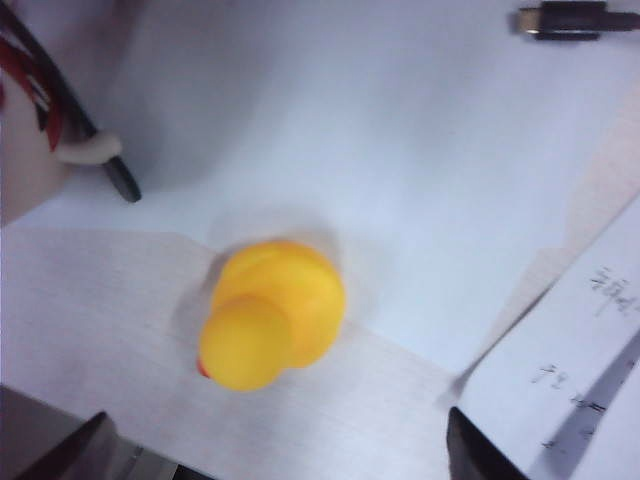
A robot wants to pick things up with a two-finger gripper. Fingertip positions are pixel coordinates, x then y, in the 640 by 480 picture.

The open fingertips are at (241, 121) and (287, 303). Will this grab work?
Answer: No

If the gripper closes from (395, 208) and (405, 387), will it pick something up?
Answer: No

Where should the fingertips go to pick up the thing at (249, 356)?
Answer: [[188, 297], [375, 303]]

